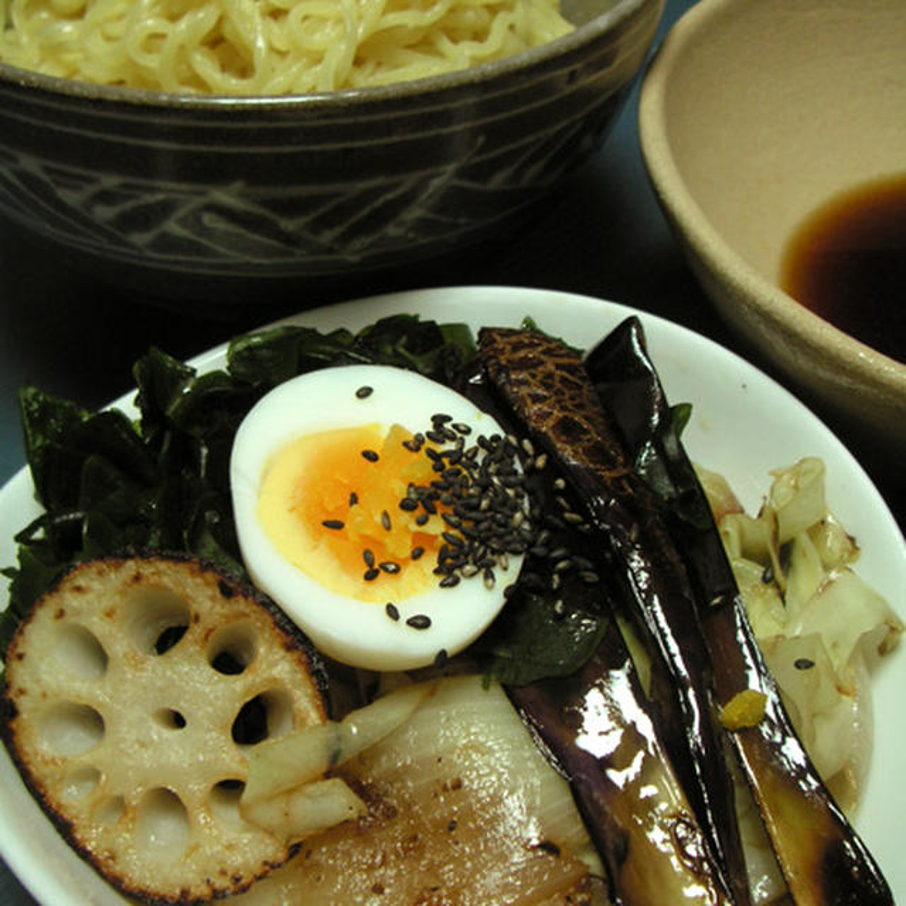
Q1. Hey, which is nearer the camera, the spot at pixel [857, 426] or the lotus root holes @ [162, 826]?
A1. Between the spot at pixel [857, 426] and the lotus root holes @ [162, 826], the one more in the foreground is the lotus root holes @ [162, 826].

Q2. Hey, which is nearer the camera, the boiled egg half @ [378, 513] or the spot at pixel [217, 62]?
A2. Between the boiled egg half @ [378, 513] and the spot at pixel [217, 62], the one more in the foreground is the boiled egg half @ [378, 513].

Q3. Quick one: depth of the spot at pixel [697, 650]?
A3. The distance from the camera to the spot at pixel [697, 650] is 0.242 m.

Q4. Distance from the egg white @ [305, 592] to the egg yolk @ [353, 513]?
A4. Measured in 3D, the distance from the egg yolk @ [353, 513] to the egg white @ [305, 592] is 0.016 m.

